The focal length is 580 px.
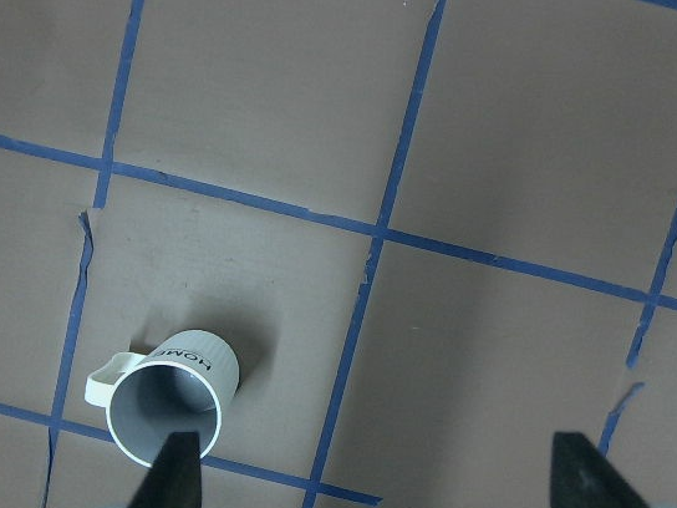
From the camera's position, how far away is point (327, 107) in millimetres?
485

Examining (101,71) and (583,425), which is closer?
(101,71)

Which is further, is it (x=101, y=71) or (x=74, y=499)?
(x=74, y=499)

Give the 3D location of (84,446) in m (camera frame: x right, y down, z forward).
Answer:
(-0.234, 0.177, 0.529)

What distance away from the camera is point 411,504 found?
53.4 cm

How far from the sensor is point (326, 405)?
52.2 cm

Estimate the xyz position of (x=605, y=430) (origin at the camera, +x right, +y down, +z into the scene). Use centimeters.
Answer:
(23.7, 15.7, 52.2)

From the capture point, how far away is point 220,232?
1.643ft

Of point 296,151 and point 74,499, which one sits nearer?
point 296,151

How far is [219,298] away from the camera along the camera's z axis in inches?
20.05

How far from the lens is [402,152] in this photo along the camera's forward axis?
1.607ft

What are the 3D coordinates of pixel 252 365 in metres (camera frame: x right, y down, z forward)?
(-0.077, 0.100, 0.518)

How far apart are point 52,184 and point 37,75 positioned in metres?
0.09

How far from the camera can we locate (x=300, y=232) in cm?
50.0

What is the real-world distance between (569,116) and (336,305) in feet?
0.83

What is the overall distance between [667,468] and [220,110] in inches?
19.95

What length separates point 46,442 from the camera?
1.736 ft

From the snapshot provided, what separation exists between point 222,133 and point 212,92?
0.115ft

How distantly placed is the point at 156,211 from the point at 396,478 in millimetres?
322

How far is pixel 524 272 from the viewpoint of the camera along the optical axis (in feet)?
1.65

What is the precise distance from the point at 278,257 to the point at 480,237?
6.94 inches
